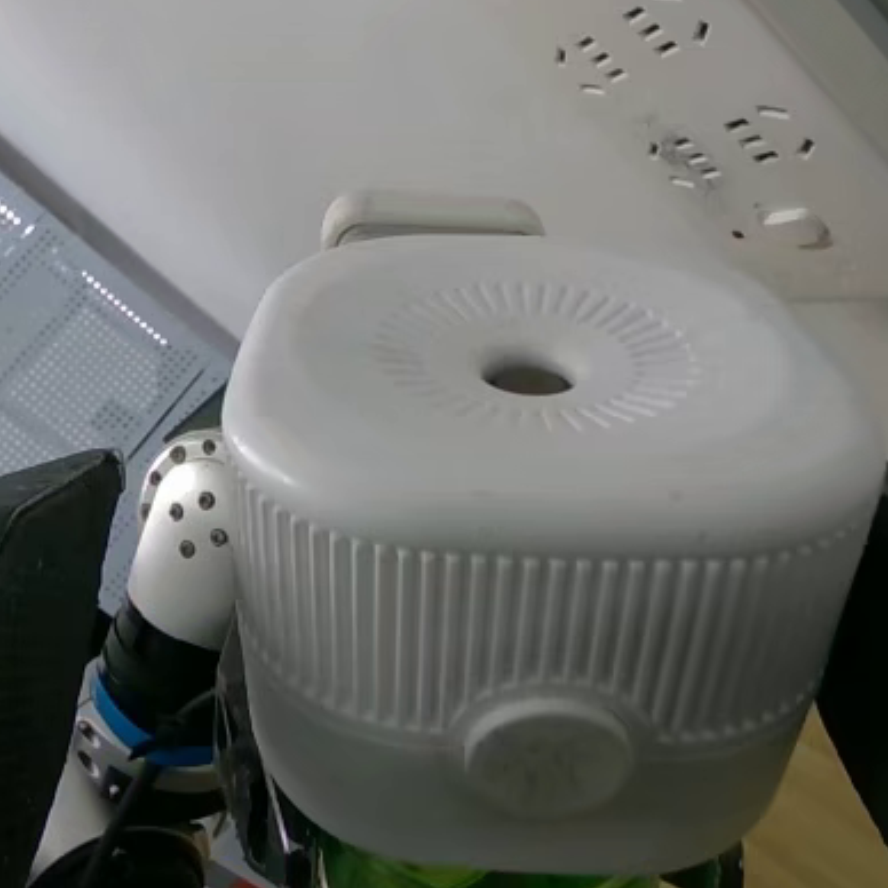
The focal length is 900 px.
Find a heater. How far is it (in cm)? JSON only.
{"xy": [541, 541], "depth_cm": 6.6}
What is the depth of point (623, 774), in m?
0.074
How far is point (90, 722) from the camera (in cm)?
31.7
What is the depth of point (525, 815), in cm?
7.6
